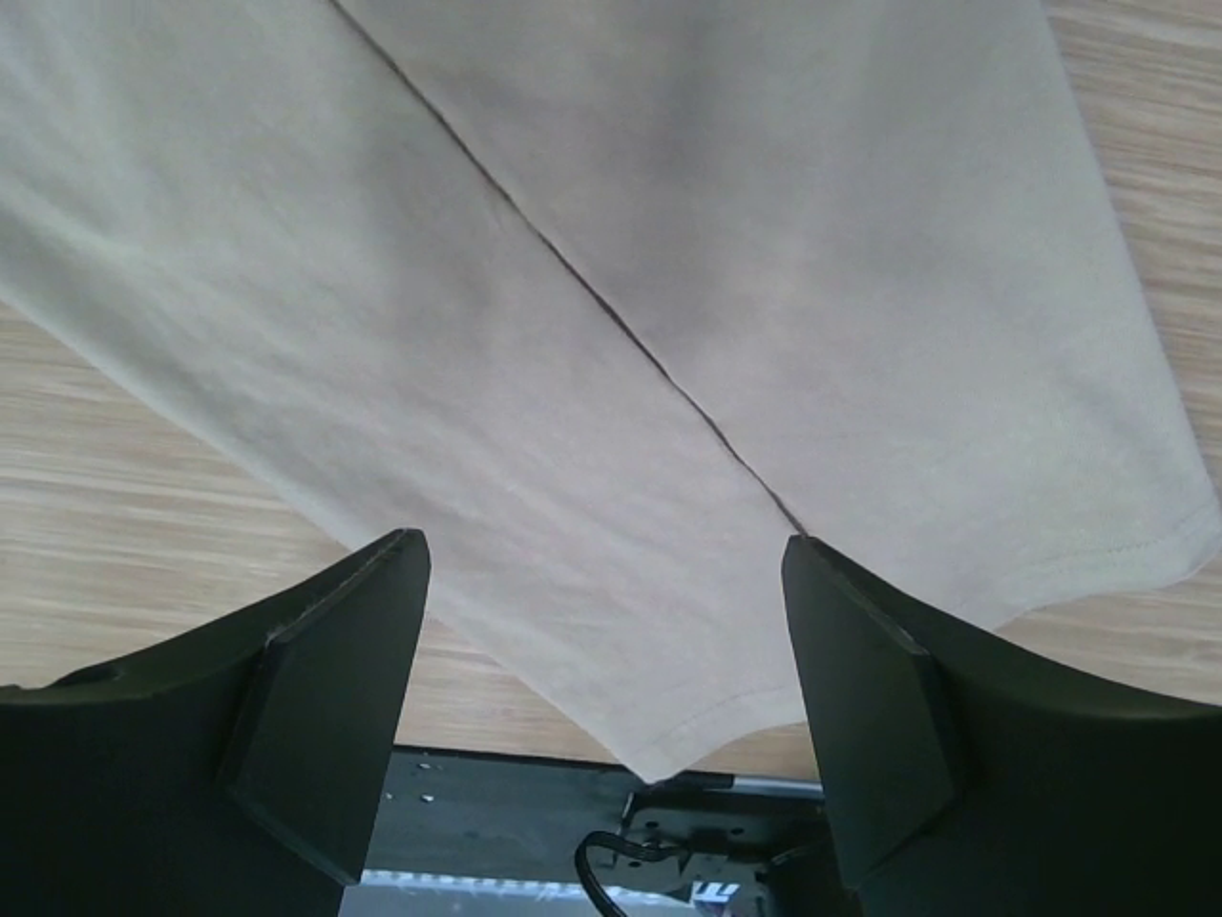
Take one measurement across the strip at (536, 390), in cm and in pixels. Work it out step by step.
Physical size ~ 29.5 cm
Endpoints: (128, 390), (1177, 390)
Size in the image = 1177 - 128 = 1049 px
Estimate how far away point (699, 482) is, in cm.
23.0
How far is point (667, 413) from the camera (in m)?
0.214
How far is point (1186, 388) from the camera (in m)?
0.211
